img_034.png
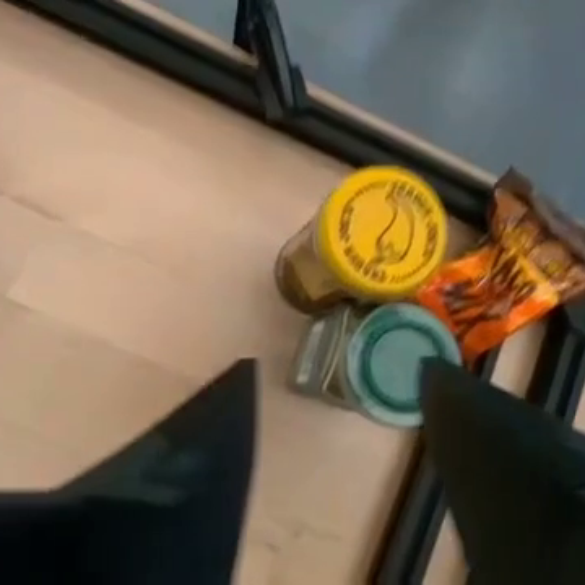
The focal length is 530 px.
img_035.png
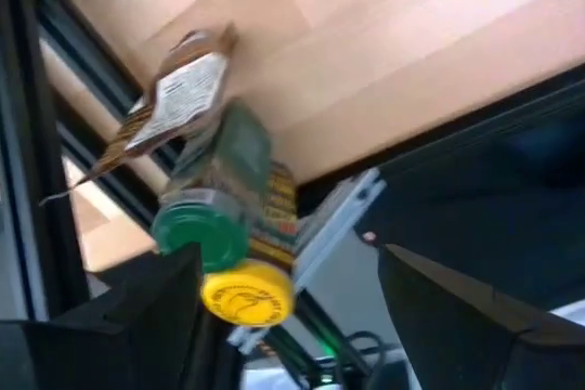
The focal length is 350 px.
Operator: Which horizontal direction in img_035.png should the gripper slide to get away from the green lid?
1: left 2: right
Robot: 2
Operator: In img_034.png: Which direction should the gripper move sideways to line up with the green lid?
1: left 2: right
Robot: 2
